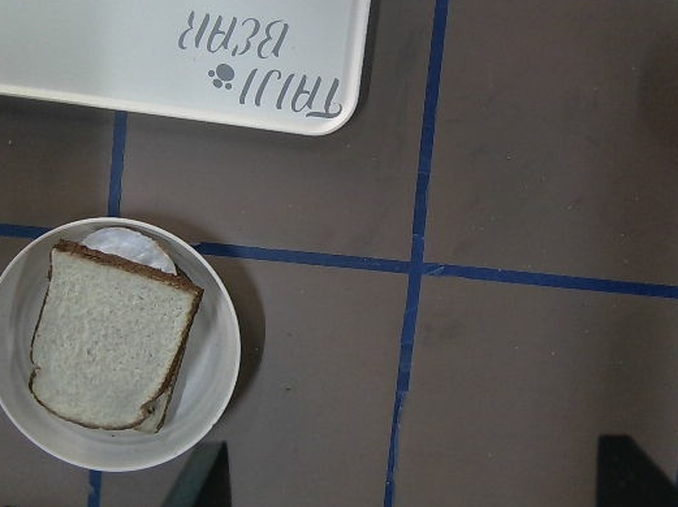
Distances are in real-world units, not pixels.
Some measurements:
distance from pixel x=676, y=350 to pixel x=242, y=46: 0.424 m
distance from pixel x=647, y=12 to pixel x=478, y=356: 0.302 m
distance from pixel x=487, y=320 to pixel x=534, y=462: 0.125 m
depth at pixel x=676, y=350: 0.482 m
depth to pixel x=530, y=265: 0.481 m
